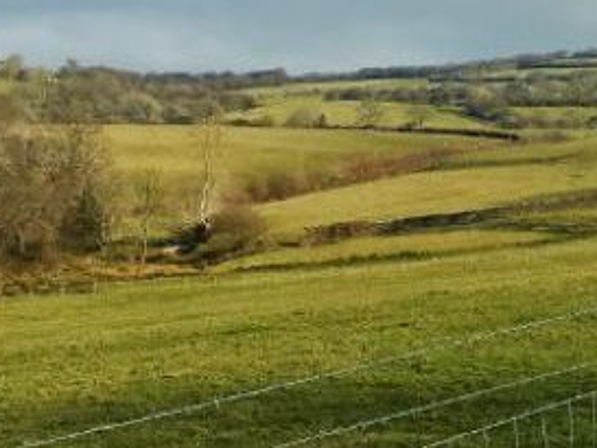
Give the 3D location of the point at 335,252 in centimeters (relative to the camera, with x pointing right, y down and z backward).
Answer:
(214, 159, -6530)

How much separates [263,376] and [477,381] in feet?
16.1

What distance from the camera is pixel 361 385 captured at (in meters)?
18.4

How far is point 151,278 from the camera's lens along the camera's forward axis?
64451 millimetres

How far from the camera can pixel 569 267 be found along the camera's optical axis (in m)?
39.2

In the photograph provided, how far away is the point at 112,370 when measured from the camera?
24771mm

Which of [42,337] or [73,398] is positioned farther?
[42,337]

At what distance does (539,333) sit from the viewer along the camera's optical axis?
72.3 feet

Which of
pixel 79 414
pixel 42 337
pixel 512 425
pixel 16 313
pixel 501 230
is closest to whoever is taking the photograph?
pixel 512 425

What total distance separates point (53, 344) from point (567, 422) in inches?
789

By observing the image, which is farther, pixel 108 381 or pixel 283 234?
pixel 283 234

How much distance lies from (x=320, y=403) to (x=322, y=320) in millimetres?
12361

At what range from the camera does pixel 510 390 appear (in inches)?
650

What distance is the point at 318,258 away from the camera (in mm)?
62843

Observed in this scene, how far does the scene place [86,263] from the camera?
3063 inches

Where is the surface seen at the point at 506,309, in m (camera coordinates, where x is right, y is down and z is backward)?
(5.00, 2.06, -27.55)

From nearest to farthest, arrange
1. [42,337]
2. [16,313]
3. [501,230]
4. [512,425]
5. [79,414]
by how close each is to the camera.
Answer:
[512,425] < [79,414] < [42,337] < [16,313] < [501,230]

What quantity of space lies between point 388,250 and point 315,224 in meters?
16.8

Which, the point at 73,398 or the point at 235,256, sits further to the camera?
the point at 235,256

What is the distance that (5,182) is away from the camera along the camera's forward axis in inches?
2975

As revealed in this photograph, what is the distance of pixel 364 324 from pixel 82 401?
839cm

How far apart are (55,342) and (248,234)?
47.6m

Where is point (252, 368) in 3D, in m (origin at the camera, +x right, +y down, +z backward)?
(-0.85, 2.76, -22.54)
